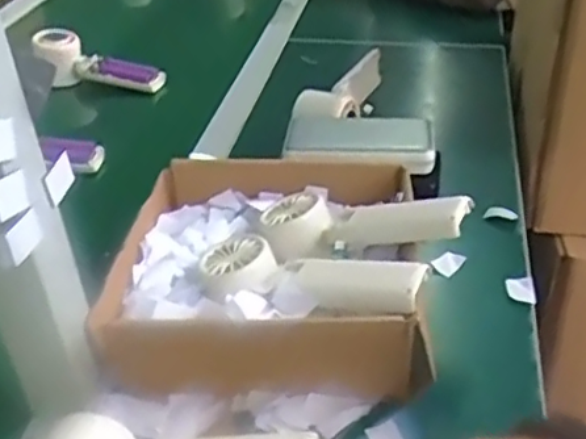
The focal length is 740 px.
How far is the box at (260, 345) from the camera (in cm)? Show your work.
Edge pixels: (87, 317), (425, 319)
True size ≈ 25.3 cm
Size in pixels = √((425 - 87)² + (319 - 317)²) = 338 px
Depth = focal length · true size / size in pixels = 740 · 25.3 / 338 = 55.4 cm
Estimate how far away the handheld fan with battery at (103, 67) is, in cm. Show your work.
Edge pixels: (32, 36), (165, 84)
True size ≈ 17.2 cm
Size in pixels = √((165 - 32)² + (84 - 36)²) = 141 px
Depth = focal length · true size / size in pixels = 740 · 17.2 / 141 = 90.3 cm
